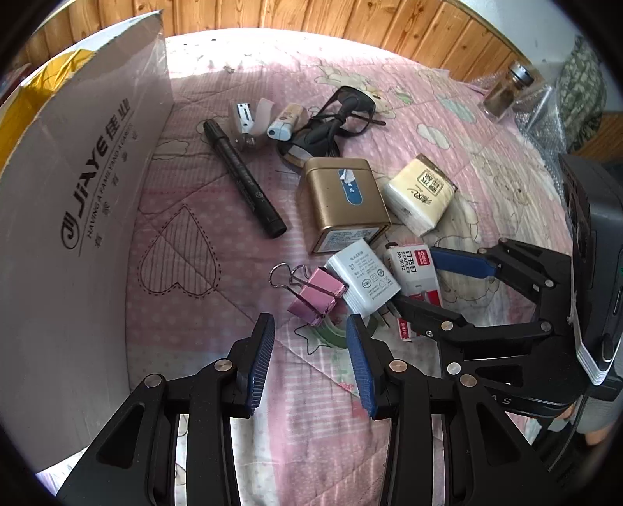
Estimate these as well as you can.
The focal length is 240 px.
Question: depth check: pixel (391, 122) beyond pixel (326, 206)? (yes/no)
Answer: yes

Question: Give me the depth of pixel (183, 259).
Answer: 0.152 m

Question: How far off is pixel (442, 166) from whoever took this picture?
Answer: 0.244 m

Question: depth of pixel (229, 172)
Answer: 0.177 m

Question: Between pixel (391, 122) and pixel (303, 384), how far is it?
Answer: 0.295 m

